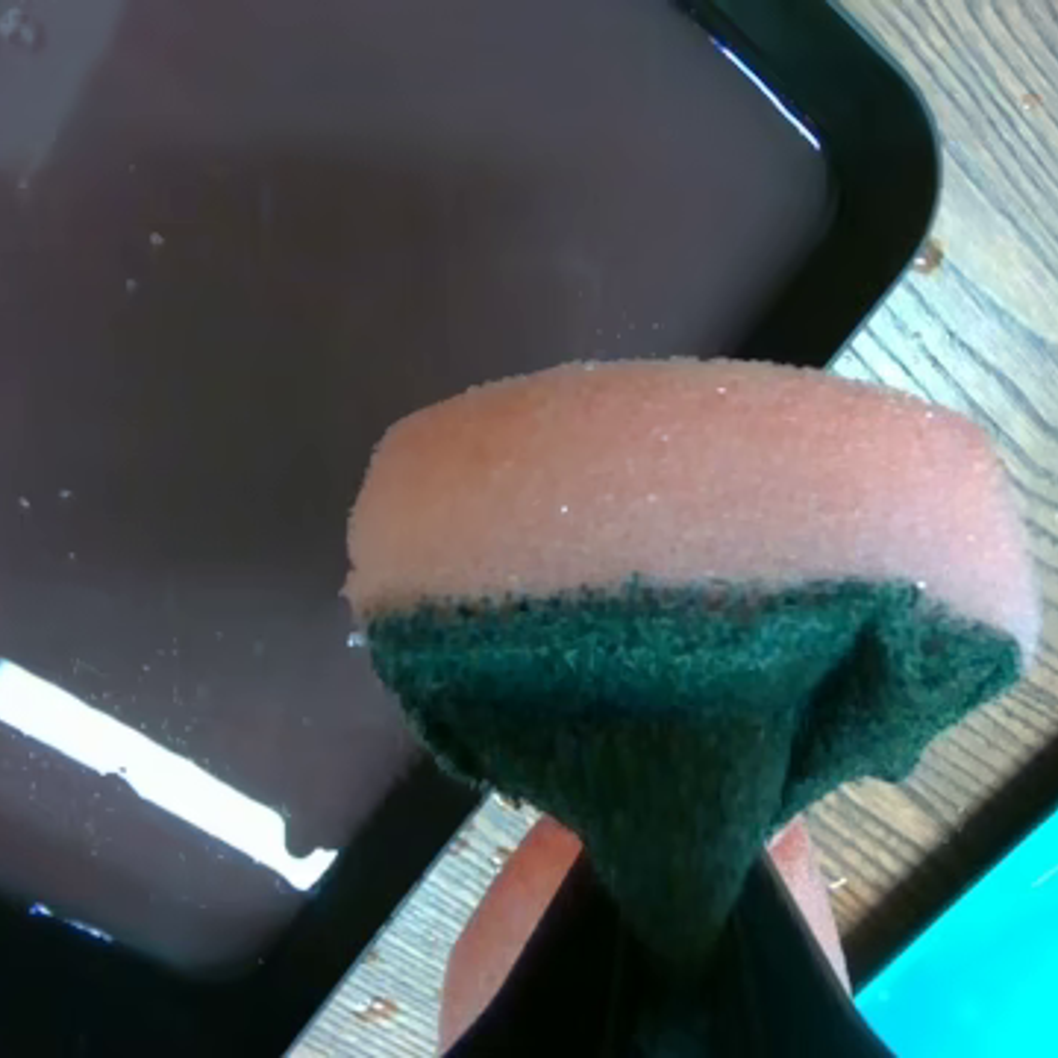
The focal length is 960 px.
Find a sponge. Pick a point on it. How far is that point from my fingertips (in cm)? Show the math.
Where the fingertips would meet: pixel (660, 870), depth ≈ 9.5 cm
Sponge: pixel (689, 586), depth ≈ 6.6 cm
Forward = object depth − fingertip depth = 6.6 − 9.5 = -2.9 cm
Right of the fingertips ≈ 0.2 cm
Down from the fingertips ≈ -3.0 cm
Distance = √(forward² + right² + down²) = √((-2.9)² + 0.2² + (-3.0)²) = 4.2 cm
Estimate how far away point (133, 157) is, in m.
0.187
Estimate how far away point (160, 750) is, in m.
0.225
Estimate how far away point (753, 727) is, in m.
0.068
